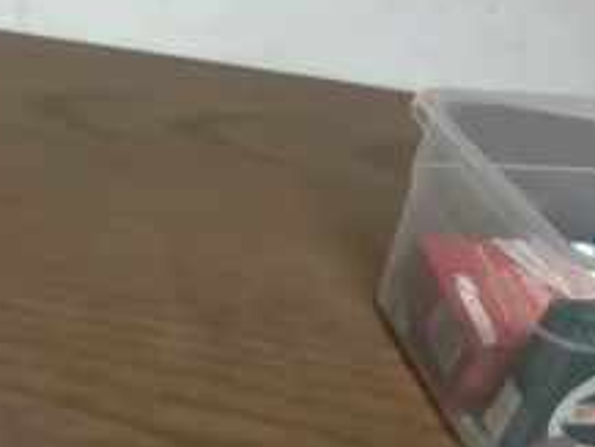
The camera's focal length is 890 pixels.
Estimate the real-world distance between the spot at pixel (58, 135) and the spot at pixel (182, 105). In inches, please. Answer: Straight line: 3.7in.
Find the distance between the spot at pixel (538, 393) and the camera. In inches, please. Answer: The spot at pixel (538, 393) sits about 12.7in away.
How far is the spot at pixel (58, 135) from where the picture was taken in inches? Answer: 18.7in.
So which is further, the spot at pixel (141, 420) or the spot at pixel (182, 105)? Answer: The spot at pixel (182, 105), I'd say.
